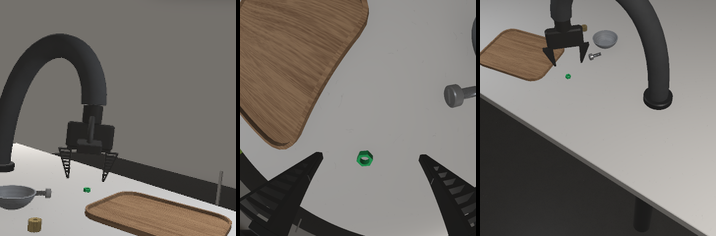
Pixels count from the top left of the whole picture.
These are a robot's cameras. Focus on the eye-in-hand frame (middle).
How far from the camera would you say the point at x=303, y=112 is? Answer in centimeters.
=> roughly 11.4 centimetres
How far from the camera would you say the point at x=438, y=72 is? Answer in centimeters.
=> roughly 9.7 centimetres
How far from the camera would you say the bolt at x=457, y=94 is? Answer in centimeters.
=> roughly 8.1 centimetres
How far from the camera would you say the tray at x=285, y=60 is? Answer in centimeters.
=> roughly 10.8 centimetres
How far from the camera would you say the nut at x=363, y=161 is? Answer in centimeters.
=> roughly 13.4 centimetres
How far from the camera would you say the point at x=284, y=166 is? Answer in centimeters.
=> roughly 16.1 centimetres
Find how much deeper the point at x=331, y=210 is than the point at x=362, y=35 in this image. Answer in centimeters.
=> roughly 9.2 centimetres
